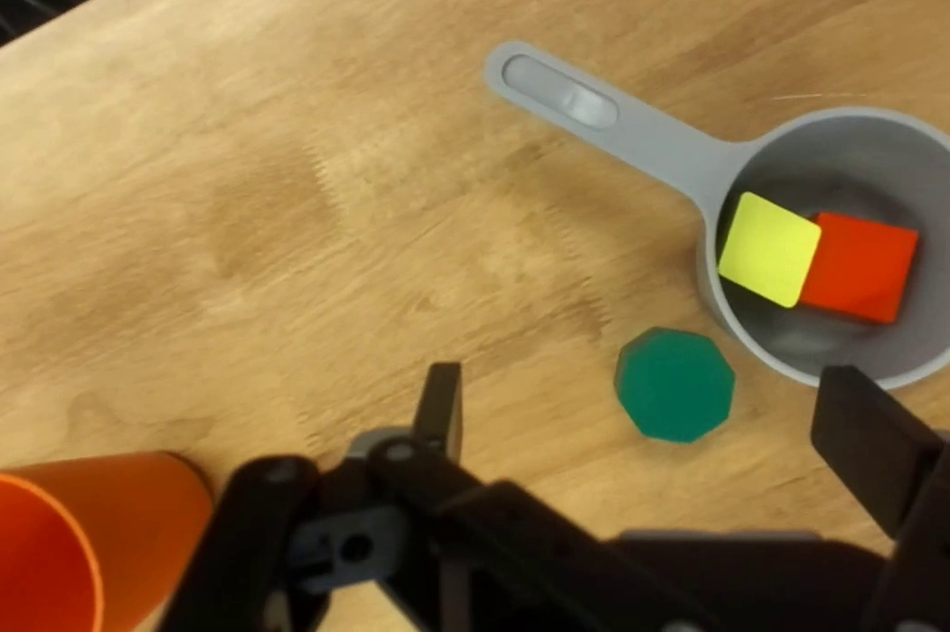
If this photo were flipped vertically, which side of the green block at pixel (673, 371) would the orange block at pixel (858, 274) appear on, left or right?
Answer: right
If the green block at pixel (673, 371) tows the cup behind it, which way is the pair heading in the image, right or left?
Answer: left
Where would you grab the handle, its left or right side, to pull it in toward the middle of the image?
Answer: left
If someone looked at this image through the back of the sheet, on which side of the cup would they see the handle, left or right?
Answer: right
